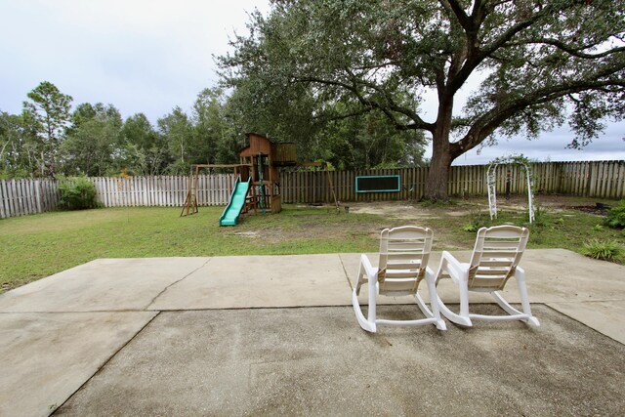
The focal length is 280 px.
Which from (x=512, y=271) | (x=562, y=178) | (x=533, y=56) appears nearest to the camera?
(x=512, y=271)

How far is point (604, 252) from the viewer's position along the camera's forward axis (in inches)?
177

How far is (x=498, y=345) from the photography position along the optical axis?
7.50 feet

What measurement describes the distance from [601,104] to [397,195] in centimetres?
902

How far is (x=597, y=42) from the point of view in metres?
8.65

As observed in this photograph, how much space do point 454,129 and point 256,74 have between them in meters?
11.0

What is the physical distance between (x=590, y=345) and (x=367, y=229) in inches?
211

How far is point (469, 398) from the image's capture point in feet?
5.67

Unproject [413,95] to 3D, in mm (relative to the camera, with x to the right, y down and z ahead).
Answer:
(4851, -5437, 13359)

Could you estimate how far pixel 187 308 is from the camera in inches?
119

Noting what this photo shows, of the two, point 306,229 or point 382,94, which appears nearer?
point 306,229

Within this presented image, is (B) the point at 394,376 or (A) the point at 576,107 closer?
(B) the point at 394,376

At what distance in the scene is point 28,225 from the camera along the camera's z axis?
9.26 metres

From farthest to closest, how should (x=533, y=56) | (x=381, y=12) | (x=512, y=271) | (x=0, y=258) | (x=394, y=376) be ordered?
(x=533, y=56)
(x=381, y=12)
(x=0, y=258)
(x=512, y=271)
(x=394, y=376)

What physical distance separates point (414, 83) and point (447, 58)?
1.87m

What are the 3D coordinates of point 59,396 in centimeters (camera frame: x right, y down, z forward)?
(-164, 122, 181)

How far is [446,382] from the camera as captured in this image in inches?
73.9

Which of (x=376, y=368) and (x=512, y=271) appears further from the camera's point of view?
(x=512, y=271)

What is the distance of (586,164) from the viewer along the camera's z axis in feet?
43.8

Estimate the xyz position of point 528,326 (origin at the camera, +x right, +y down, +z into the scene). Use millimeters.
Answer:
(1991, 1088, 2562)

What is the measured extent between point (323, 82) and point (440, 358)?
1033 cm

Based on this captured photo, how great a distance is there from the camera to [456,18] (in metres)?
9.66

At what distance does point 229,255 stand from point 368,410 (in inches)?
158
